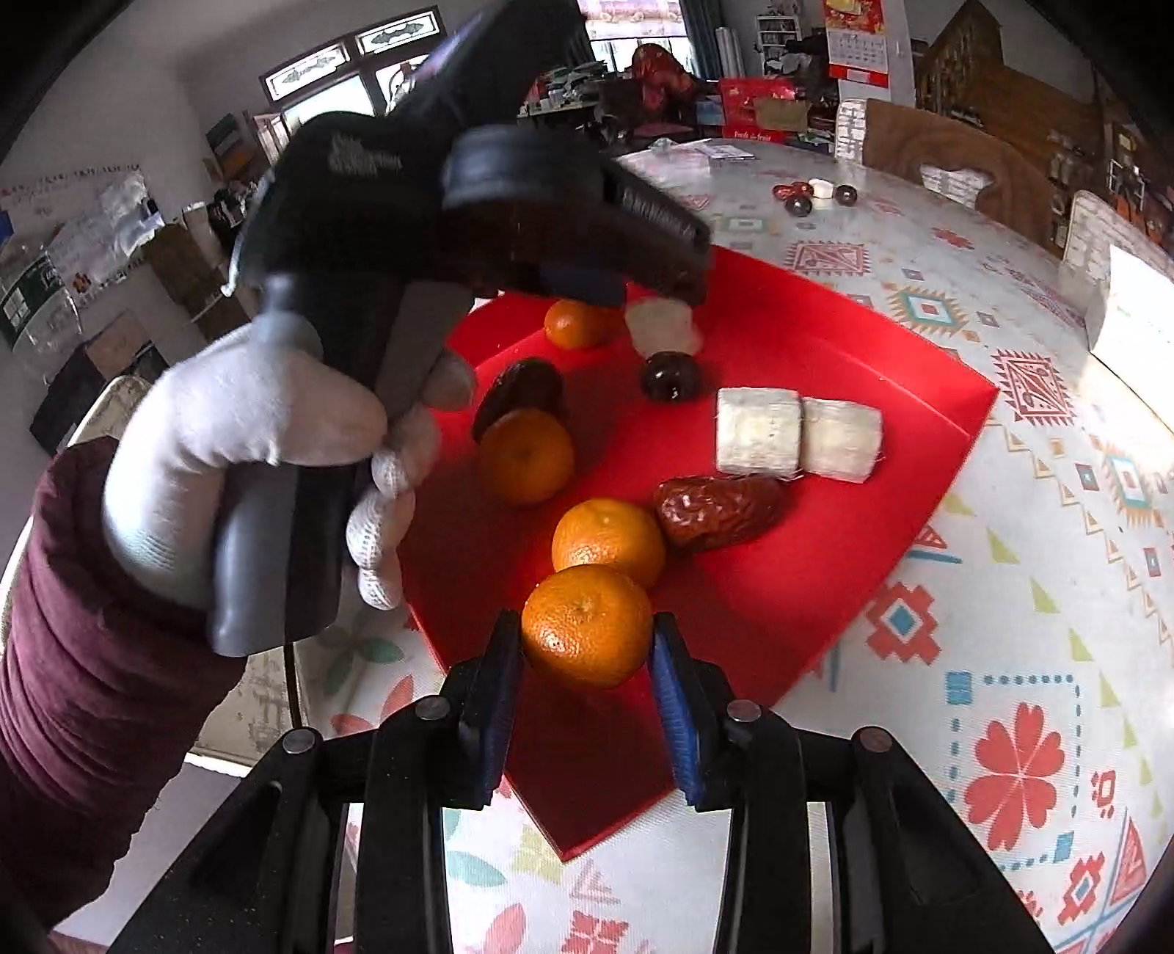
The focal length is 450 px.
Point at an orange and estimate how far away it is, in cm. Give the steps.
Location: (585, 621)
Edges: (521, 614), (650, 634)
Size in the image = √((650 − 521)² + (634 − 614)²) = 131 px
Actual size ≈ 3.3 cm
Distance from the camera = focal length × actual size ÷ size in the image = 450 × 3.3 ÷ 131 = 11.3 cm
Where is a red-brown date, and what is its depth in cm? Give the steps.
Location: (698, 511)
Edges: (719, 477), (720, 545)
Size in the image = √((720 − 719)² + (545 − 477)²) = 68 px
Actual size ≈ 2.2 cm
Distance from the camera = focal length × actual size ÷ size in the image = 450 × 2.2 ÷ 68 = 14.6 cm
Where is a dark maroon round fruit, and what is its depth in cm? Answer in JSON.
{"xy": [670, 376], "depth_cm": 18.5}
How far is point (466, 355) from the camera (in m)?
0.246
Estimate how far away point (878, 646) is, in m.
0.122
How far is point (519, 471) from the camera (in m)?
0.167
